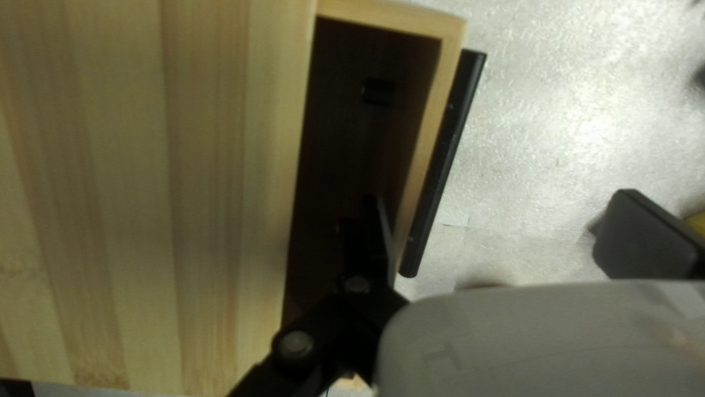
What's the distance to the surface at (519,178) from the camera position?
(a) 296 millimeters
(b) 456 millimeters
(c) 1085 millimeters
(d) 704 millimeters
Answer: (a)
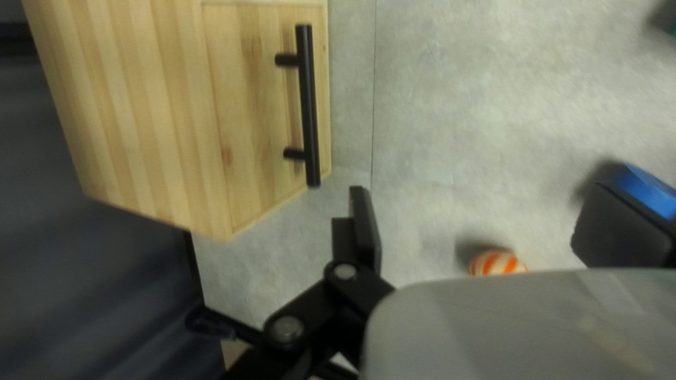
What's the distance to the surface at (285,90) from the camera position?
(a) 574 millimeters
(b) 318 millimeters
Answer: (b)
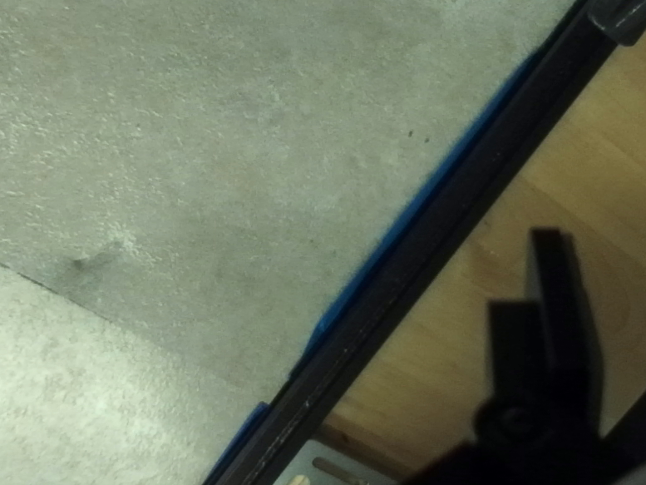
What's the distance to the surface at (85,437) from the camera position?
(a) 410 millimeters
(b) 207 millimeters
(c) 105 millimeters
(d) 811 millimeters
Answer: (a)
